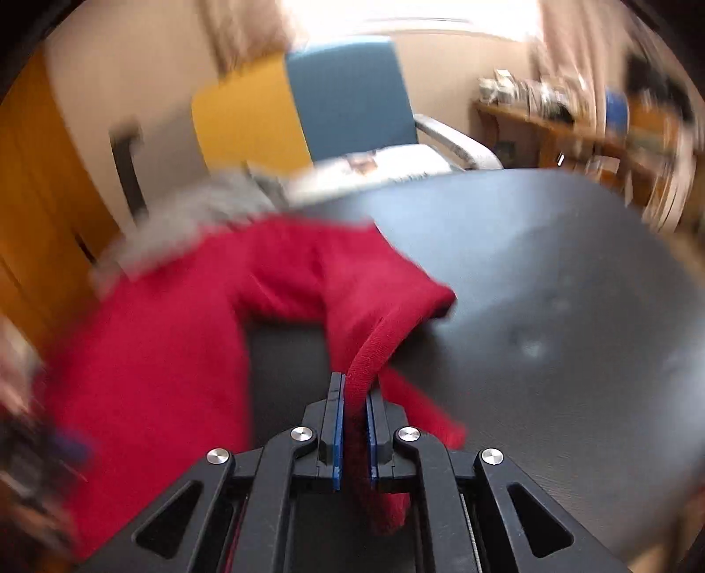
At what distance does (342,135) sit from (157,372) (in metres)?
0.87

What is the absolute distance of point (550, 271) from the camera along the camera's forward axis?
227 millimetres

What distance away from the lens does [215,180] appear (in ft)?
2.51

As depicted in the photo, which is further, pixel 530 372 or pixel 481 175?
pixel 481 175

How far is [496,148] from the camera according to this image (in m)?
0.96

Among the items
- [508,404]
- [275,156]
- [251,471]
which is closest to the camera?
[251,471]

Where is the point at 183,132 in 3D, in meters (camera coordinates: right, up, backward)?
(-0.641, 0.666, -0.713)

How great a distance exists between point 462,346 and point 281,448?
0.567 ft

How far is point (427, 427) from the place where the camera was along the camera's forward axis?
0.16 meters

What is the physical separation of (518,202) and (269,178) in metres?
0.75

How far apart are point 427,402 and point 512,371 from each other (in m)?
0.07

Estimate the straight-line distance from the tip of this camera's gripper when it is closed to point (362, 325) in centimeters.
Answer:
4.9

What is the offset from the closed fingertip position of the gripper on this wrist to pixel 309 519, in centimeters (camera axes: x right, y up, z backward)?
(-3.0, -10.6, -1.1)

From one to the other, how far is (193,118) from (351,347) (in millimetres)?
1070

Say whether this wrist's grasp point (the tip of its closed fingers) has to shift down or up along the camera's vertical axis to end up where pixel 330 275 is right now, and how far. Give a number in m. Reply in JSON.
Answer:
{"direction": "up", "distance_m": 0.068}

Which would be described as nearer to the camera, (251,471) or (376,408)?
(251,471)

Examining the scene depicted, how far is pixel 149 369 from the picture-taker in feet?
0.70

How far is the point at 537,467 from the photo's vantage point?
0.411 ft

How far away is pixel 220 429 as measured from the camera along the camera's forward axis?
0.18 metres

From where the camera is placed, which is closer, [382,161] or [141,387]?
[141,387]

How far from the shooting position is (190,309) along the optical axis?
0.27 m

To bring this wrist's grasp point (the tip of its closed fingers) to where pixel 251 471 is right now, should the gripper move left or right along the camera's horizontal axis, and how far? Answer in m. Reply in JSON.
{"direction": "left", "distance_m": 0.030}

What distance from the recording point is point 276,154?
31.60 inches

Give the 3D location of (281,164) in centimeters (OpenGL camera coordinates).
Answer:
(-24.5, 50.0, -82.6)

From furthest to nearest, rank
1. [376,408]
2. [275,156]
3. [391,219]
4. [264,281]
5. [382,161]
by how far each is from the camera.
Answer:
1. [275,156]
2. [382,161]
3. [391,219]
4. [264,281]
5. [376,408]

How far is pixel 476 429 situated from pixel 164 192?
4.082ft

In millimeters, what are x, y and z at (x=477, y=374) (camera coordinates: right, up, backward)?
(94, -50, -184)
